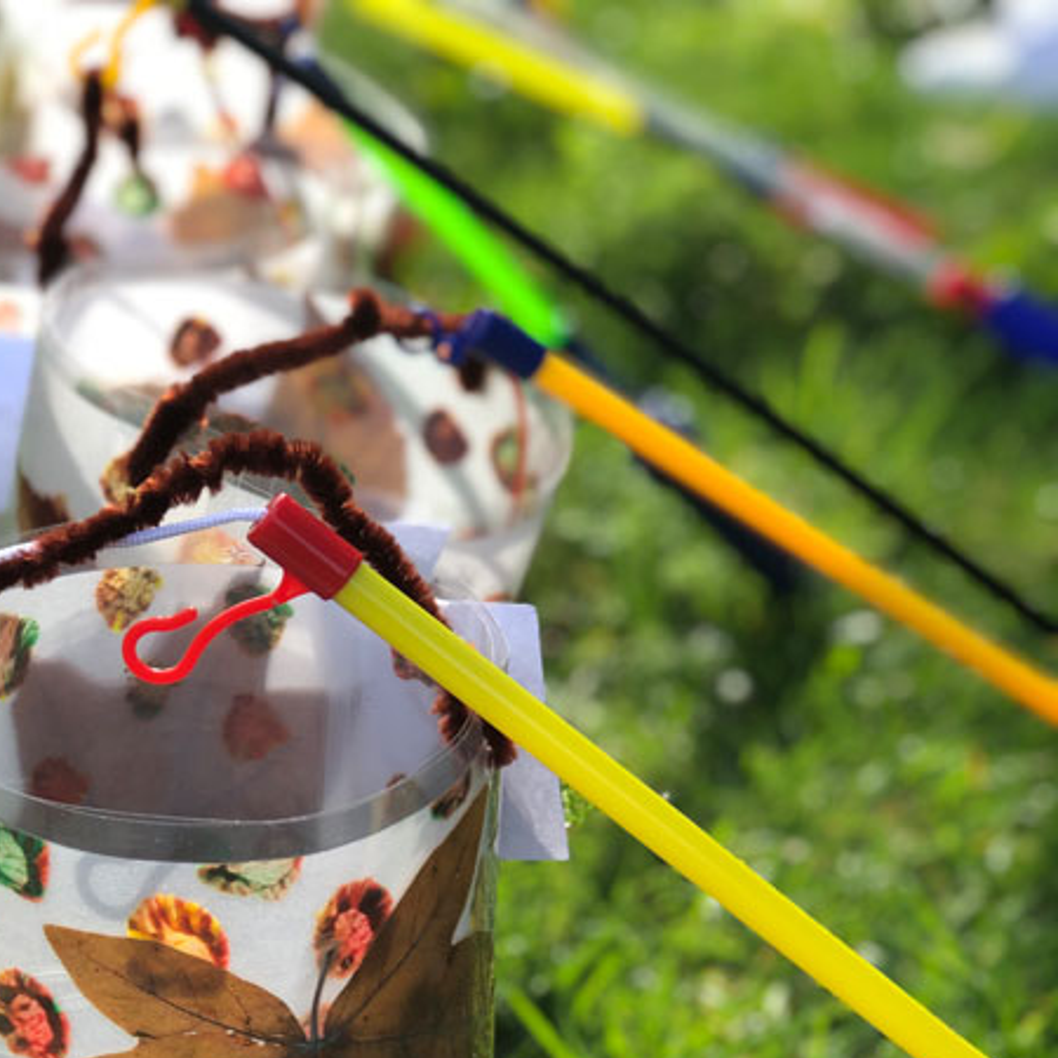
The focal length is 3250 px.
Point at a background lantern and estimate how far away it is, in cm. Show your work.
Position in the image: (320, 400)
Edges: (38, 353), (560, 476)
Span in the image = √((560 - 38)² + (476 - 353)²) = 536 px
Physical span ≈ 15.6 cm
Depth = focal length · physical span / span in the image = 3250 · 15.6 / 536 = 94.6 cm
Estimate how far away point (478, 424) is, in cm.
94.4
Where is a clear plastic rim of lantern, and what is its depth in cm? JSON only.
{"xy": [184, 828], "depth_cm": 68.2}
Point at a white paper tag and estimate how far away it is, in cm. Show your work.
Position in the image: (527, 772)
Edges: (511, 603), (537, 861)
Span in the image = √((537 - 511)² + (861 - 603)²) = 259 px
Physical span ≈ 6.1 cm
Depth = focal length · physical span / span in the image = 3250 · 6.1 / 259 = 76.5 cm
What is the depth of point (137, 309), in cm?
94.6
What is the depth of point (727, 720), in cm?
121.2
